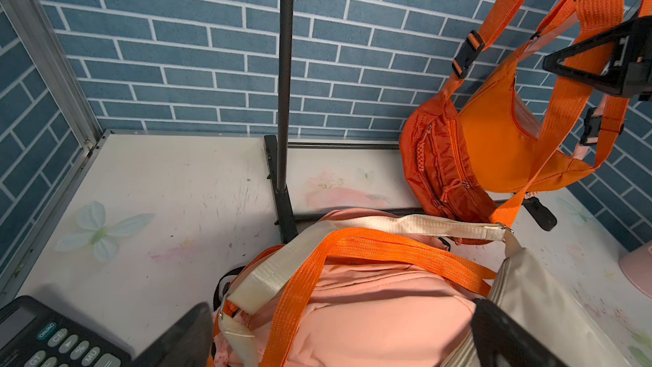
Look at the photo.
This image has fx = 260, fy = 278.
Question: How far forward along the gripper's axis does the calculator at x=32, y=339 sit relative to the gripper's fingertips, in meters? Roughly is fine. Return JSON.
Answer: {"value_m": 0.11}

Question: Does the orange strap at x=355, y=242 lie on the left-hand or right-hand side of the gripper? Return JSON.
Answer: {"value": "right"}

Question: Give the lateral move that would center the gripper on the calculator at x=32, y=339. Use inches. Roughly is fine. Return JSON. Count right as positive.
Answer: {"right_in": -13}

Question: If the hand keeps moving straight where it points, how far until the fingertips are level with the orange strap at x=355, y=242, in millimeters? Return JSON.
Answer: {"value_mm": 168}

